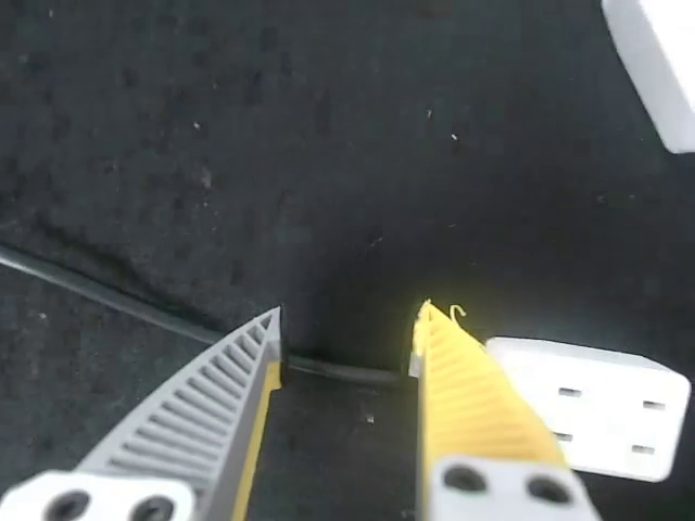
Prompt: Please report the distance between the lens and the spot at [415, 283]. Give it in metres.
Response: About 0.136 metres from the camera.

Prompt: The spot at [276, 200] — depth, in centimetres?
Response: I'd estimate 13.1 centimetres.

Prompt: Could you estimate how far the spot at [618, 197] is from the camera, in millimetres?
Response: Estimated at 136 millimetres.

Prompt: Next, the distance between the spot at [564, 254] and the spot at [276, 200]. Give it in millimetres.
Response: About 80 millimetres.

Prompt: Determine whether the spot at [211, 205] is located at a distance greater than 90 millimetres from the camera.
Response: Yes.

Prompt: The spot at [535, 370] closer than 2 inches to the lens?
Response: No.

